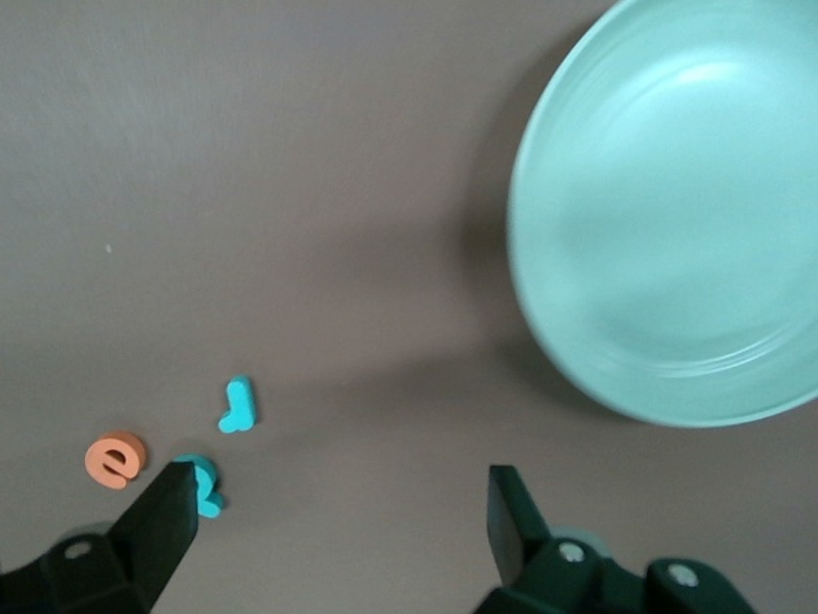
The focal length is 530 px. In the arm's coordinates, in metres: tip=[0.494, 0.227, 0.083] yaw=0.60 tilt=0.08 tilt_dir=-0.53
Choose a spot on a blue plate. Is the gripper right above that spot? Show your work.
Blue plate: pixel (663, 188)
Going straight down, the gripper lands at: (350, 372)
Gap right in the picture ≈ 0.143 m
Gap up in the picture ≈ 0.086 m
Picture right, in the arm's axes = (cos(yaw), sin(yaw)) = (cos(0.60), sin(0.60)) = (0.825, 0.565)
Picture up, in the arm's axes = (-sin(yaw), cos(yaw)) = (-0.565, 0.825)
Move = gap right × picture right + gap up × picture up = 0.143 × (0.825, 0.565) + 0.086 × (-0.565, 0.825) = (0.069, 0.152) m
Goal = tip + move = (0.494, 0.227) + (0.069, 0.152) = (0.563, 0.379) m
Distance to move = √(0.069² + 0.152²) = 0.167 m
Lined up (within 0.02 m)? 0.167 ≥ 0.02, so no
